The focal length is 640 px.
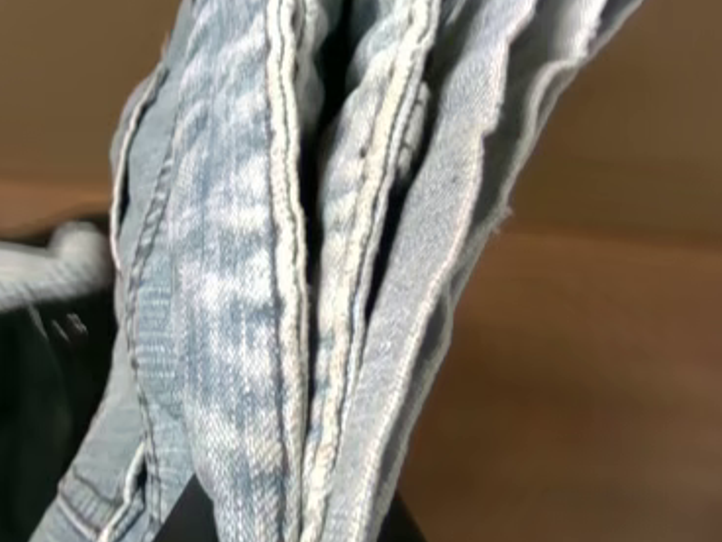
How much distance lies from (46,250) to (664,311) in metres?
0.397

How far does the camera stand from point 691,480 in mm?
380

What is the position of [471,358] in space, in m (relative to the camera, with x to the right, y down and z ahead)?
(0.068, 0.055, 0.412)

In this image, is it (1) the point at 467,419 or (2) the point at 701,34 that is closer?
(2) the point at 701,34

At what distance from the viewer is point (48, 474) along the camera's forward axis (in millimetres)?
314

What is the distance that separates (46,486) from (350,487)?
0.302 m

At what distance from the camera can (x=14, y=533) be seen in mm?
299

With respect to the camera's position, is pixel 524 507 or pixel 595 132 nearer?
pixel 524 507

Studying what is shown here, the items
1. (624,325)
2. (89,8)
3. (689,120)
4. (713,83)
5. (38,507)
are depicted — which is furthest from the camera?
(624,325)

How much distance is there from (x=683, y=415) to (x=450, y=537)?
0.162 m

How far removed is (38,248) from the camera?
1.230ft

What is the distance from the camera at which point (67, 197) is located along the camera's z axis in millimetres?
460

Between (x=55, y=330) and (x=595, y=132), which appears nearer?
(x=55, y=330)

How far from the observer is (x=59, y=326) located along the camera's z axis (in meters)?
0.335

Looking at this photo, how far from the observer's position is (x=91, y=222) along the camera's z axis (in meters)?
0.394

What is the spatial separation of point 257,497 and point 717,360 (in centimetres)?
42.4

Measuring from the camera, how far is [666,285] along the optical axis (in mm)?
451

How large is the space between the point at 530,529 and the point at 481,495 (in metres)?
0.030

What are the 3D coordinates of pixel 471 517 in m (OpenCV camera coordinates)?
(0.060, 0.135, 0.359)

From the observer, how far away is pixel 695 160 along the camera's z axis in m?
0.418

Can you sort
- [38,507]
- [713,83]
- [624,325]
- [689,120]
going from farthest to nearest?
1. [624,325]
2. [689,120]
3. [713,83]
4. [38,507]

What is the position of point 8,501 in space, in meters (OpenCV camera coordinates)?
(-0.179, 0.117, 0.307)
